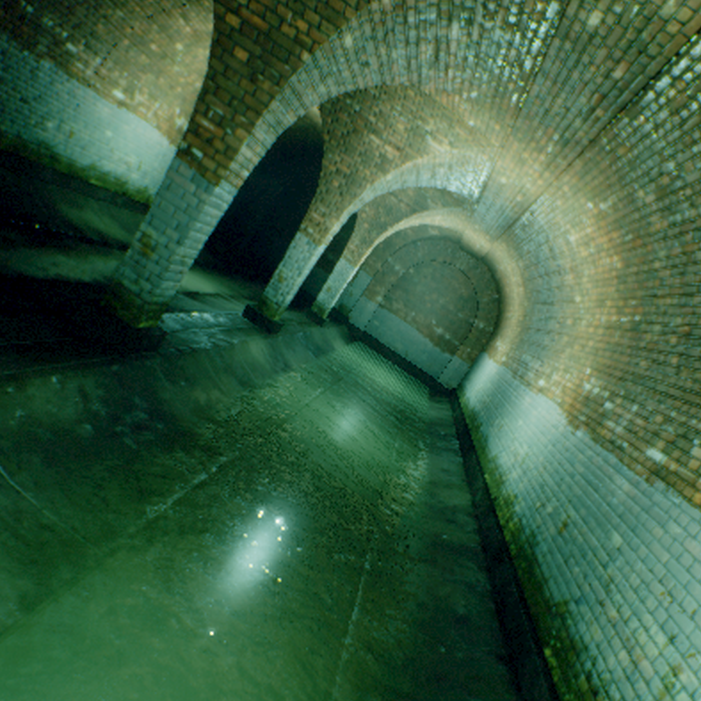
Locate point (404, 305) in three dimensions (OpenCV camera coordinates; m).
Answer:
(2.01, -1.50, 20.46)

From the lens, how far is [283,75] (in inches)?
207

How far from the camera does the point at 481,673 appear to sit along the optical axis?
412 centimetres

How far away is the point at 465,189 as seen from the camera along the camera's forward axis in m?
11.4

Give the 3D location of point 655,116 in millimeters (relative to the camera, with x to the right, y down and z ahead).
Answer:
(2561, -1920, 4829)

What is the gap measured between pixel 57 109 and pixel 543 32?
897cm

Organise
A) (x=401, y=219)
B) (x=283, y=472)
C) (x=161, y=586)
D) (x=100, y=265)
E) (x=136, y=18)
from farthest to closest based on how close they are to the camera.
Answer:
1. (x=401, y=219)
2. (x=136, y=18)
3. (x=100, y=265)
4. (x=283, y=472)
5. (x=161, y=586)

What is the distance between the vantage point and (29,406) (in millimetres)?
4067

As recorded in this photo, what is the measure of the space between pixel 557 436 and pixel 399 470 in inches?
105

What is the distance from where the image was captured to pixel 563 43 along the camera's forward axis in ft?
15.4

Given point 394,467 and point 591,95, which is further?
point 394,467

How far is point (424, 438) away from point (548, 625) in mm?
7498

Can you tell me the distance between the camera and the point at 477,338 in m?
19.7

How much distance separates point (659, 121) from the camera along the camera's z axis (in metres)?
4.83

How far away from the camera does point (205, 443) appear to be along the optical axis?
5.70 metres

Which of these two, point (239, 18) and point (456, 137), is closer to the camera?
point (239, 18)

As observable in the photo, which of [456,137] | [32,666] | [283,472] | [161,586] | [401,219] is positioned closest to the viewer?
[32,666]

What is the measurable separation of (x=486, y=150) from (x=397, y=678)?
7216 millimetres

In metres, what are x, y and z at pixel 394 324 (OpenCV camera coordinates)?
(1.64, -0.81, 20.56)

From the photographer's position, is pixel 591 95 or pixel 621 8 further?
pixel 591 95

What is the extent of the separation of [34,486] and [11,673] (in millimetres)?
1267

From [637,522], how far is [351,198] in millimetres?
7530

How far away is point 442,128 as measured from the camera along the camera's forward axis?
8.72 metres
